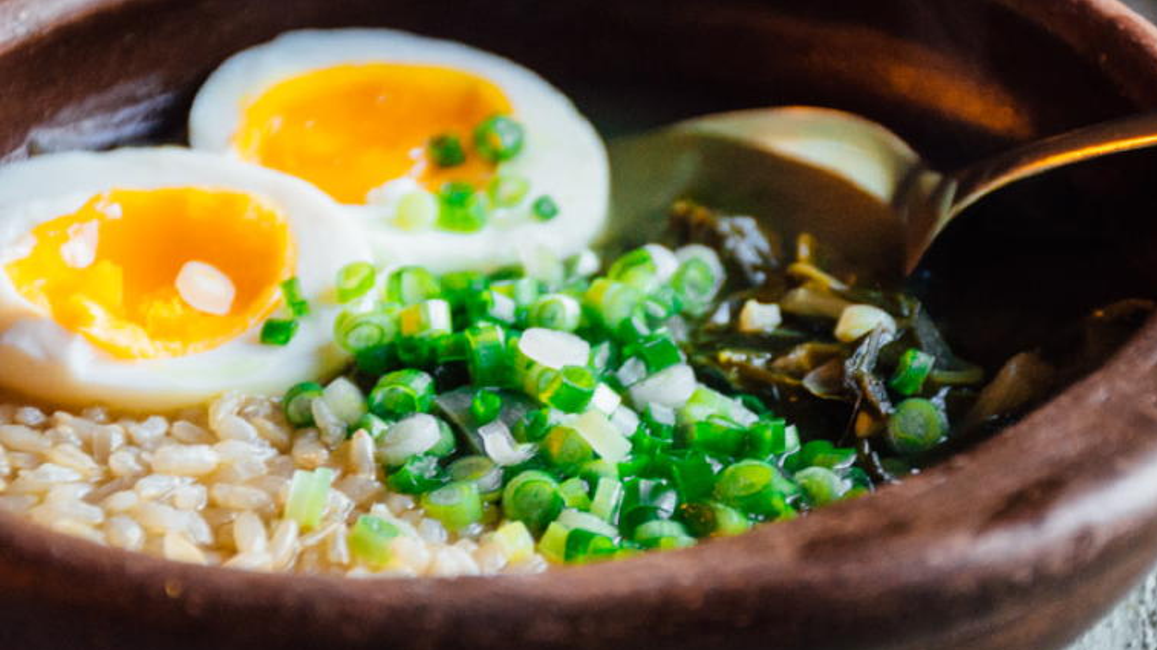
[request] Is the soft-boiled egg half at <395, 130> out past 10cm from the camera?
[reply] Yes
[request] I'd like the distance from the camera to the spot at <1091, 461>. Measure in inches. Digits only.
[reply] 7.7
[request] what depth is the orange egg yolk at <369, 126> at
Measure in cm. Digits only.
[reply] 28.0
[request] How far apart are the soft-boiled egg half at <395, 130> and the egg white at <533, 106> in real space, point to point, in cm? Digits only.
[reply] 1.8
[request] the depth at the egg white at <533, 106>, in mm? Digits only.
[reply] 280
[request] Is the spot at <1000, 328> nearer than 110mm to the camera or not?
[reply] No
